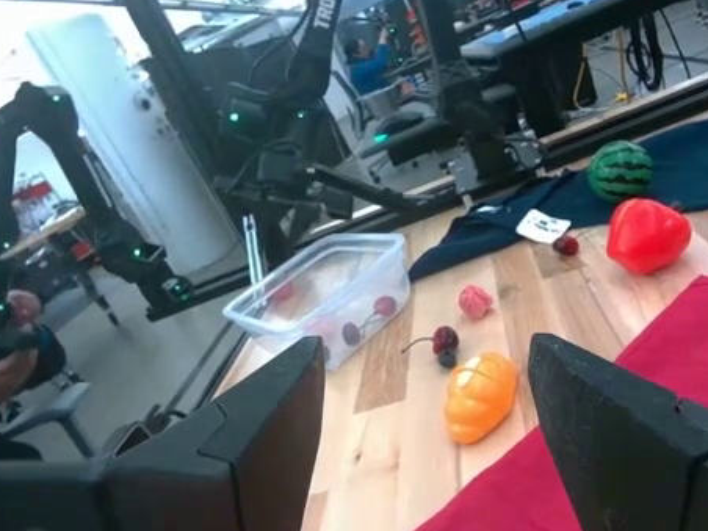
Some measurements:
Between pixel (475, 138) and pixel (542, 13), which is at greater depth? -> pixel (542, 13)
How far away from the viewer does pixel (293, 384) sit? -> 3.2 inches
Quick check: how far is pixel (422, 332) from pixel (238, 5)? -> 173.1 inches
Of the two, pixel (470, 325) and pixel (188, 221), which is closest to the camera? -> pixel (470, 325)
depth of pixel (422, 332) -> 18.9 inches
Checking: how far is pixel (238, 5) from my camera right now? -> 164.3 inches
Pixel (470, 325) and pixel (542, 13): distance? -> 40.7 inches
